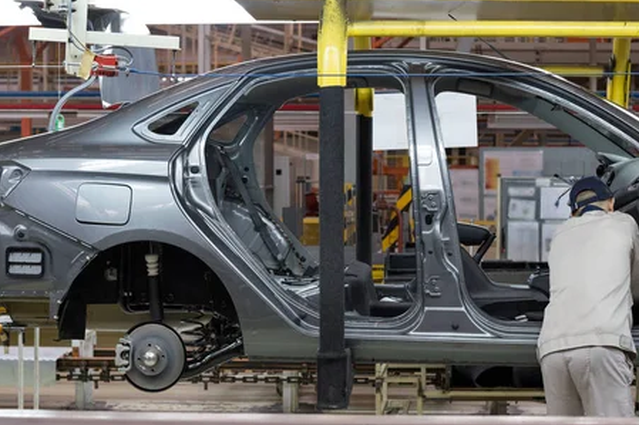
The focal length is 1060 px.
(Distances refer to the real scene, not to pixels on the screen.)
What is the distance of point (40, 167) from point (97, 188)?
294mm

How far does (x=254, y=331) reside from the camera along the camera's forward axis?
4617 millimetres

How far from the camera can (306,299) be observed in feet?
15.7

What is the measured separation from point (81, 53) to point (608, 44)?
14157 millimetres

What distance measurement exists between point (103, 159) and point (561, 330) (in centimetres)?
210

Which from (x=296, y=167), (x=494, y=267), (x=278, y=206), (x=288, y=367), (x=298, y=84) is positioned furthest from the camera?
(x=296, y=167)

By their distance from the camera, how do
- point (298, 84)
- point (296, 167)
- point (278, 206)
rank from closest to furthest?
point (298, 84) → point (278, 206) → point (296, 167)

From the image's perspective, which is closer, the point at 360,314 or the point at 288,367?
the point at 360,314

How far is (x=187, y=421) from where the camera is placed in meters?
2.03

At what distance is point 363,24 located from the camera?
4.46m

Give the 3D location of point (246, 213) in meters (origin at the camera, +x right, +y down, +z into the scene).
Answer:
(-0.38, 0.01, 5.49)

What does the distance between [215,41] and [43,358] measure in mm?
10563

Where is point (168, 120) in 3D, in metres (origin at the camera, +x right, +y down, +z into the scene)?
(-0.70, -0.43, 4.89)

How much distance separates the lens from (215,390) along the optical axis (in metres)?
9.89

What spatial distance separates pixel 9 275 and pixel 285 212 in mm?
10157

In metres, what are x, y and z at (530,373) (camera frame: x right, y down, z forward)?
(1.21, 0.92, 6.15)

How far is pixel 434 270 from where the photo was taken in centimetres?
456

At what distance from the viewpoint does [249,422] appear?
78.8 inches

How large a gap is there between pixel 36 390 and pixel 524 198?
563cm

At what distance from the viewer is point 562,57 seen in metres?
17.5

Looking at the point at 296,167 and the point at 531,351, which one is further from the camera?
the point at 296,167

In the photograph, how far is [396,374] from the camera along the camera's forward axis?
8491 mm

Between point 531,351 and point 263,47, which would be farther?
point 263,47
